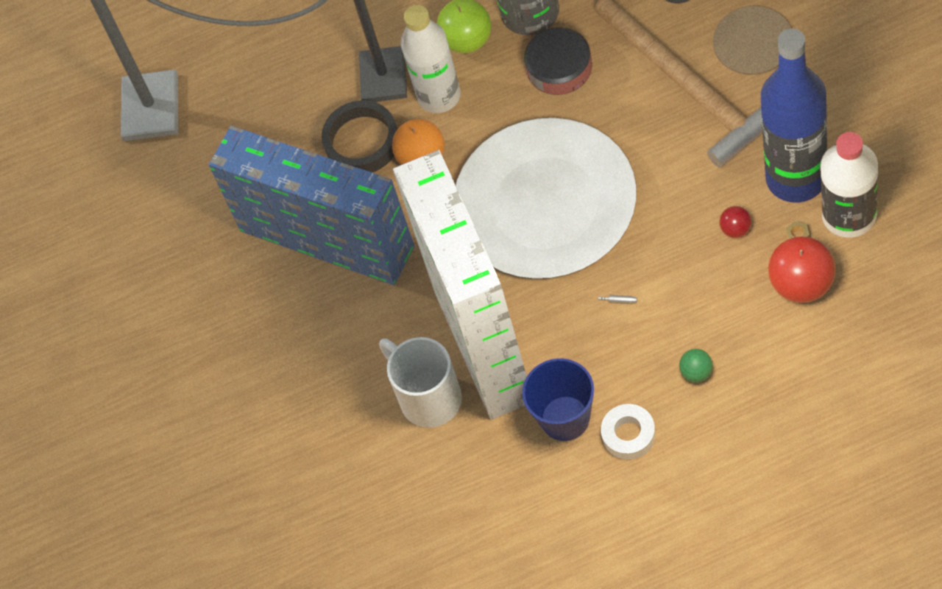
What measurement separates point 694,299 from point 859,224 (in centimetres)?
21.6

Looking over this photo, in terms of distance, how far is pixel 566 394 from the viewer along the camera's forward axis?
2.731 meters

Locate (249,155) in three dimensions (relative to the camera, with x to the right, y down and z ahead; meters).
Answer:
(-0.265, -0.166, 2.761)

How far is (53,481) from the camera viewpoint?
2785mm

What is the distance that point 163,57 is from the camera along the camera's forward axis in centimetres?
305.2

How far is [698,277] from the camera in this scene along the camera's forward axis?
2.787 m

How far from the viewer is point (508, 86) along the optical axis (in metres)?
2.953

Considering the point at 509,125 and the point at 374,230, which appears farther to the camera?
the point at 509,125

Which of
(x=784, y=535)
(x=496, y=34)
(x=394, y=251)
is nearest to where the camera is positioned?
(x=784, y=535)

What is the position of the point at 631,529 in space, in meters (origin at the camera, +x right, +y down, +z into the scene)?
(0.185, 0.270, 2.650)

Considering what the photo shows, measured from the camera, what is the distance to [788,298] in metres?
2.722

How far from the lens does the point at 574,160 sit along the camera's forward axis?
2.882 meters

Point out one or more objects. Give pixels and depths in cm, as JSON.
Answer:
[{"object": "mug", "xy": [422, 381], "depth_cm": 277.2}]

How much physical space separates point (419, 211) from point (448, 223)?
0.036m

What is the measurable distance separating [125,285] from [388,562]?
20.41 inches

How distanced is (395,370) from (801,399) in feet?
1.567

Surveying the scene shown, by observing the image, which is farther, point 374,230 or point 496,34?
point 496,34

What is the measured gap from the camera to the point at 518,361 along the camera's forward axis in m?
2.641
